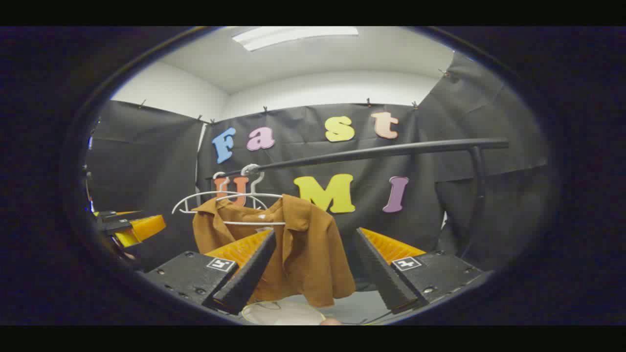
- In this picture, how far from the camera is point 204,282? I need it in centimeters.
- It's 5.6 cm away.
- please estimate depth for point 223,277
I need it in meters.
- Maybe 0.065 m.
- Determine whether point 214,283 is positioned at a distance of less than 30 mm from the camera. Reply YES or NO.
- NO
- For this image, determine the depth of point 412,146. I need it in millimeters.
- 167 mm from the camera.
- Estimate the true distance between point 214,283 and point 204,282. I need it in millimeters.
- Somewhere around 7 mm.
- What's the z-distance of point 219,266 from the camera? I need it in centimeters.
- About 7.5 cm.
